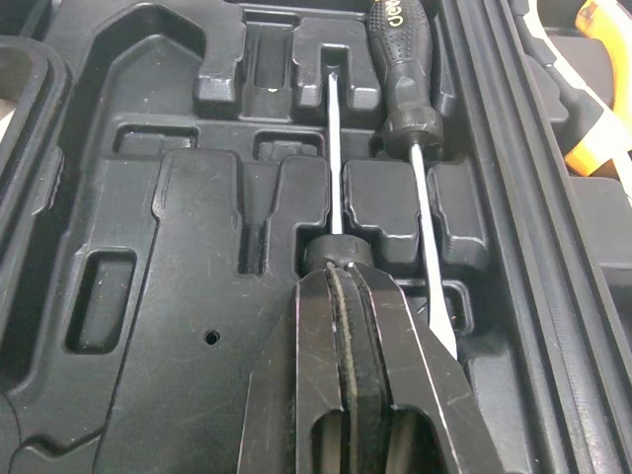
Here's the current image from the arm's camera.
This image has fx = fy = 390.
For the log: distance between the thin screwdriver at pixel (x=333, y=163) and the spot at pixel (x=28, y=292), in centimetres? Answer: 9.6 centimetres
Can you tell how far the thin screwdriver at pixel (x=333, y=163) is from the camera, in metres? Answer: 0.128 metres
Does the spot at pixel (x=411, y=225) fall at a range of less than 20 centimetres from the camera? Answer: Yes
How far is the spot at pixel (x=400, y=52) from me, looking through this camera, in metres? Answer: 0.145 metres
